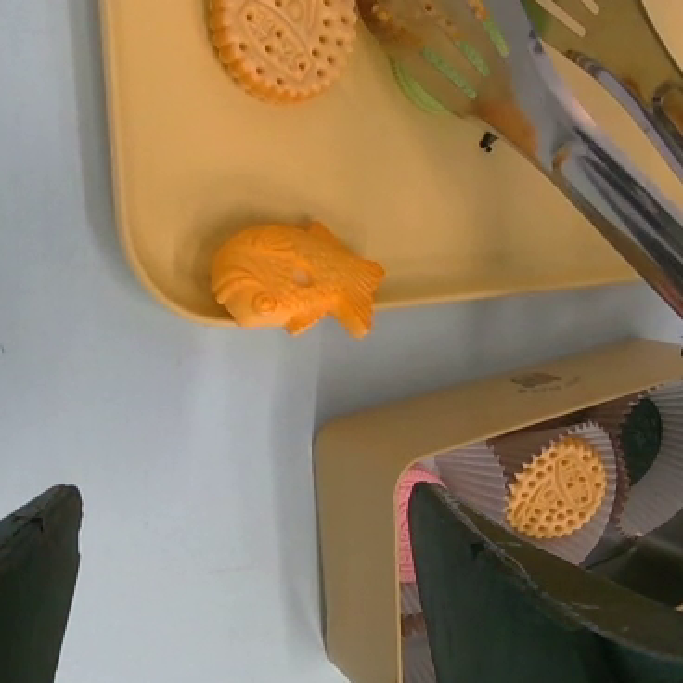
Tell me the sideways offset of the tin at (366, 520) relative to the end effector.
Right by 4.1 cm.
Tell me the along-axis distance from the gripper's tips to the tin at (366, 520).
Roughly 4.9 cm.
